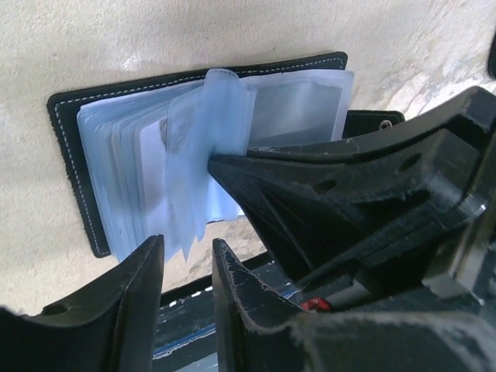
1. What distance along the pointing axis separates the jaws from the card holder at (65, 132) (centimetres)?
3.4cm
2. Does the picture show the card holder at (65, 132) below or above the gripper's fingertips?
above
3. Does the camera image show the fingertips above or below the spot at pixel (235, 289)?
above
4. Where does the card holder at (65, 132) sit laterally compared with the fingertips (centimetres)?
5.3cm to the left
